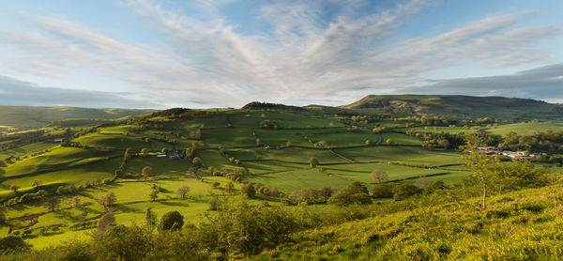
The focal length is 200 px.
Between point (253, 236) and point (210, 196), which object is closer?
point (253, 236)

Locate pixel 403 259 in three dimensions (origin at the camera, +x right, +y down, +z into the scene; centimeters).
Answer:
(583, 614, 936)

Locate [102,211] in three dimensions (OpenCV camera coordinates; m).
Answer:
(-57.01, 25.89, 62.69)

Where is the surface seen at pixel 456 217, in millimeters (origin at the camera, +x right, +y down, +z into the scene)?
(12751, 6324, 14320)

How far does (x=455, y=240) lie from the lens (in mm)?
10188

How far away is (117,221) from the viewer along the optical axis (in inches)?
2174

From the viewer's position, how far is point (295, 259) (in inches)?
480

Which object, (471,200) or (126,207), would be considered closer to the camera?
(471,200)

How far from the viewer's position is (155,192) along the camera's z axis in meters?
69.9

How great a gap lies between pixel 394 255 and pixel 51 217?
313ft

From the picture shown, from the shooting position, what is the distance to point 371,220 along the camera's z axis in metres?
21.9

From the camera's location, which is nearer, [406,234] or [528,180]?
[406,234]

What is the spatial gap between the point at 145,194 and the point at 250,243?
251ft

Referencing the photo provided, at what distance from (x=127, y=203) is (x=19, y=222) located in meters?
26.8

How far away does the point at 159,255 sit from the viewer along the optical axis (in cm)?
1348

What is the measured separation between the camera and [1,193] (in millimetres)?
72250

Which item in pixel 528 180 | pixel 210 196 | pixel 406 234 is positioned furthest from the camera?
pixel 210 196

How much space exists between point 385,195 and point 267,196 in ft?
127

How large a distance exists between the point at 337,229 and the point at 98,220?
7159 cm

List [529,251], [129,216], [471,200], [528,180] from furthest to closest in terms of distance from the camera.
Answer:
[129,216]
[528,180]
[471,200]
[529,251]

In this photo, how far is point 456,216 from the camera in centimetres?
1464

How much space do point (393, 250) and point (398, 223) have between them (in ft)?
18.3

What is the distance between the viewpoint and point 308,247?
1384 centimetres
